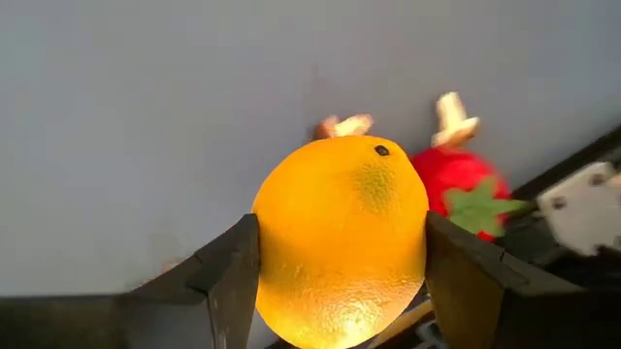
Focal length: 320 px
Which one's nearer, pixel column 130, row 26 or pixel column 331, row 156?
pixel column 331, row 156
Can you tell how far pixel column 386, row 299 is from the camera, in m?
about 0.088 m
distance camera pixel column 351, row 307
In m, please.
about 0.087 m
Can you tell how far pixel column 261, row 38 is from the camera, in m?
about 0.201 m
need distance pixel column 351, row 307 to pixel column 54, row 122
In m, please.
about 0.223 m
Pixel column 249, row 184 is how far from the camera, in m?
about 0.220 m
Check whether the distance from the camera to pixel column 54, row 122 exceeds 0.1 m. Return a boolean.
true
